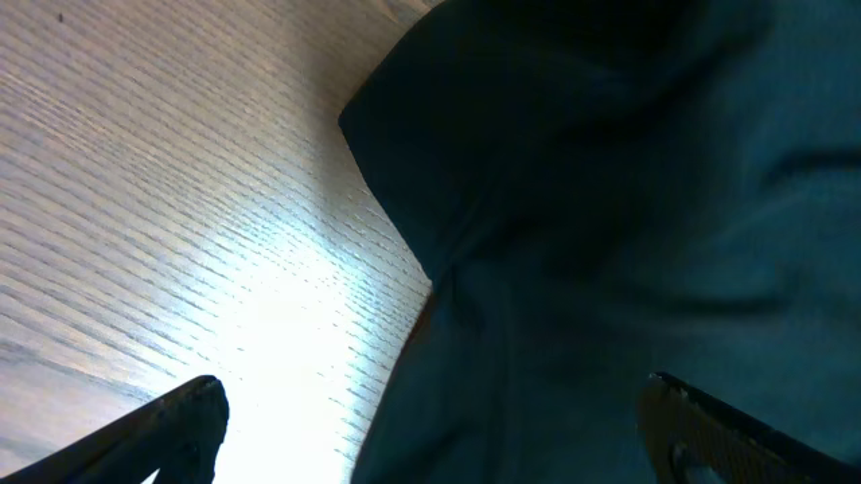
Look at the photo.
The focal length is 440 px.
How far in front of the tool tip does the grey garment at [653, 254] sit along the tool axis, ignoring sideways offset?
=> around 10.9 cm
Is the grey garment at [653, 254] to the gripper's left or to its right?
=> right
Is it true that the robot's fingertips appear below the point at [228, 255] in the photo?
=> yes
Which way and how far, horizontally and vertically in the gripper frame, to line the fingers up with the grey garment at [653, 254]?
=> right: 10.2 cm, then down: 2.2 cm
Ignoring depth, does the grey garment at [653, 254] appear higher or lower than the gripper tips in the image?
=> higher
